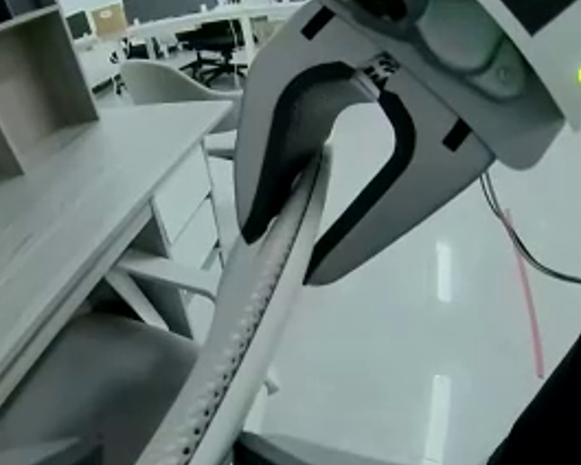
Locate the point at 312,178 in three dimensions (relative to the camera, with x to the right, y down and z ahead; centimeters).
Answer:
(1.1, -2.7, 17.3)

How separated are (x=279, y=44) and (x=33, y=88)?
31.31 inches

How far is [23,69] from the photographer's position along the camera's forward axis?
1.857 ft

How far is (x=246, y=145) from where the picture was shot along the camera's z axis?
0.155 metres

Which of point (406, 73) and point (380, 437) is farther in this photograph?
point (380, 437)

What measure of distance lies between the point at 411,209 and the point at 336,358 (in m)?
0.996

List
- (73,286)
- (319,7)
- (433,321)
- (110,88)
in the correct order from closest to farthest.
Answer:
(319,7) < (73,286) < (433,321) < (110,88)

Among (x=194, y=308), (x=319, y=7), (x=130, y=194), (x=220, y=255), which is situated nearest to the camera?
(x=319, y=7)

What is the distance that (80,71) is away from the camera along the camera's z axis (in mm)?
630

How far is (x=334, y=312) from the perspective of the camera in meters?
1.177

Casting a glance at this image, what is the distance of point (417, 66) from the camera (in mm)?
124

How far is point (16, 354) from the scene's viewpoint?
0.779 feet

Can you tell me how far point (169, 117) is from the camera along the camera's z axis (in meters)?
0.674

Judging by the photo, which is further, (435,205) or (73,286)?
(73,286)

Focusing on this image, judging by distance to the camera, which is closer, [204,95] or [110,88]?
[204,95]

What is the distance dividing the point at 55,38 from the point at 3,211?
0.451 metres

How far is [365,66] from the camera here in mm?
135

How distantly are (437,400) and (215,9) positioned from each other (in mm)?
2690

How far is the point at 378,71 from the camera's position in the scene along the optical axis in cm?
13.5

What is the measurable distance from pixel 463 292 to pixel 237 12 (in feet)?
7.368

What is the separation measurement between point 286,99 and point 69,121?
0.813 m

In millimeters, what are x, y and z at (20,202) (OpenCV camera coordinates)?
(-444, -64, 432)

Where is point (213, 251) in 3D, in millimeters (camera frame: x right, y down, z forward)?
(-195, 47, 844)
